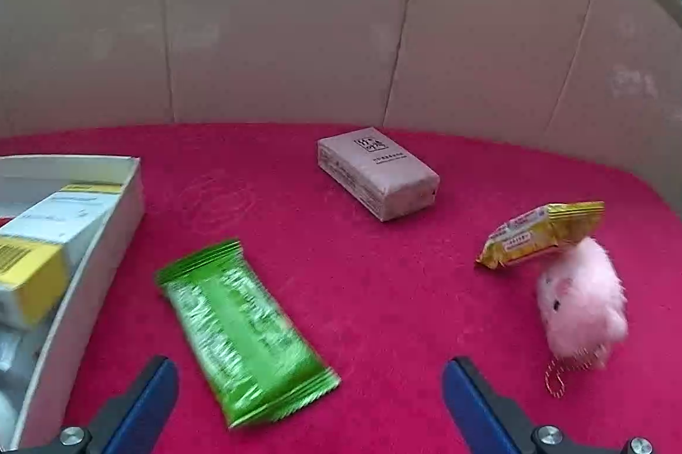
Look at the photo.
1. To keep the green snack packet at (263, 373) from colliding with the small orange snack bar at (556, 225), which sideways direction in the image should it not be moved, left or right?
Right
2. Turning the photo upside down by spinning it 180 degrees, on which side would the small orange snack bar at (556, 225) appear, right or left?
Left
